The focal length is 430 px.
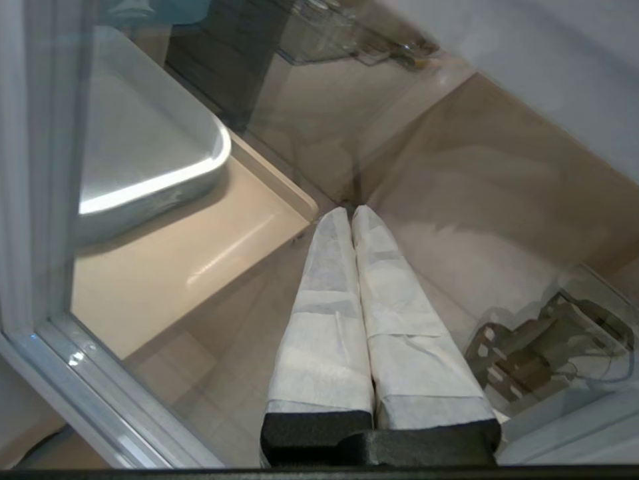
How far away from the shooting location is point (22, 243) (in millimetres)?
259

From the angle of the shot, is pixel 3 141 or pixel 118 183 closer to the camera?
pixel 3 141

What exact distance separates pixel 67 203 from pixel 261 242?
383mm

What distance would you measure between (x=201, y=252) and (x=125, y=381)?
0.250m

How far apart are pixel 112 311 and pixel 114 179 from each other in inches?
7.75

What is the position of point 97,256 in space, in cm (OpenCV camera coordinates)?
(-26.4, 1.9, 50.7)

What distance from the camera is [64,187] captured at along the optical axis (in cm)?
25.6

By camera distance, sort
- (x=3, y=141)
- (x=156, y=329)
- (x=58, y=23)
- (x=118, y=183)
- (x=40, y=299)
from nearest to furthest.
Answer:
(x=58, y=23)
(x=3, y=141)
(x=40, y=299)
(x=156, y=329)
(x=118, y=183)

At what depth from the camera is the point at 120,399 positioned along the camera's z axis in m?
0.343

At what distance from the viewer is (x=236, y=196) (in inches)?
27.17

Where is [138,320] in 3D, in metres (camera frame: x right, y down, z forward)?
(-0.202, 0.090, 0.477)

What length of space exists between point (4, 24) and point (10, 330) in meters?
0.248

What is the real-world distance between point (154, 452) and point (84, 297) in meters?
0.209

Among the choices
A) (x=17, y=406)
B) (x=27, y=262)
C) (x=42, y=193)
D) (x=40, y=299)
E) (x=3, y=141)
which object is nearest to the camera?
(x=3, y=141)

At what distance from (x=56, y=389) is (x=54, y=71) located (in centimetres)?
25.9

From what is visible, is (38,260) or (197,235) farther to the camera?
(197,235)

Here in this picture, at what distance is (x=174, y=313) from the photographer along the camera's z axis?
50.2 centimetres

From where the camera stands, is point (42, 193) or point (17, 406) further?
point (17, 406)

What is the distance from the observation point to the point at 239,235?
63.7 centimetres

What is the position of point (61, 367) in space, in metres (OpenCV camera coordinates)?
(-0.209, 0.103, 0.343)

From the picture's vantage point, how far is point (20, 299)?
303 millimetres

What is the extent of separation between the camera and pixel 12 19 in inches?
6.68

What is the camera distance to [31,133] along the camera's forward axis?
0.691 feet
